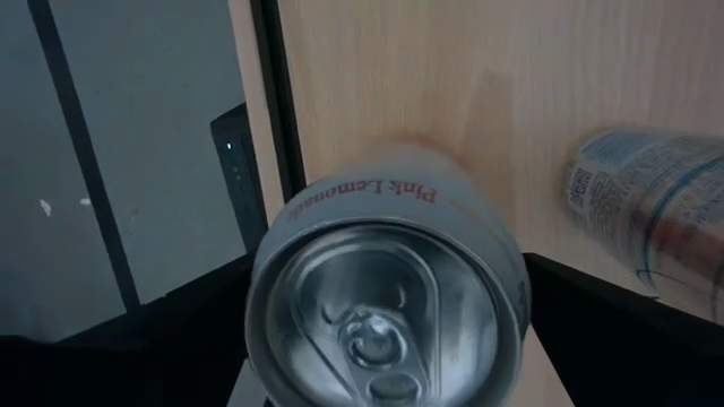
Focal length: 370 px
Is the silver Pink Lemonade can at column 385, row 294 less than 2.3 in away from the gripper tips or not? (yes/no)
yes
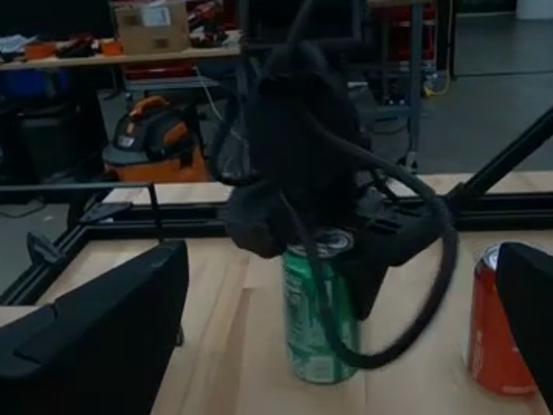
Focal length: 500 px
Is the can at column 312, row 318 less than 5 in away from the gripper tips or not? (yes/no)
no
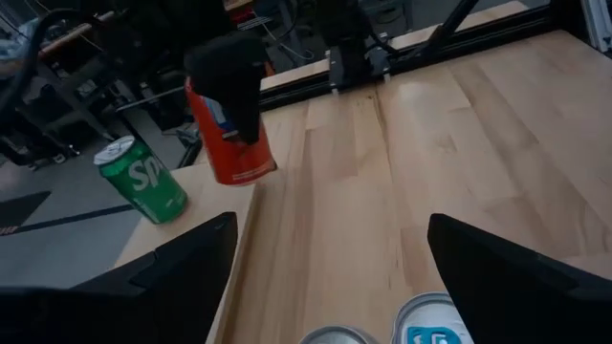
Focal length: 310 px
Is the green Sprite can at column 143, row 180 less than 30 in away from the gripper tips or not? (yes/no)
yes
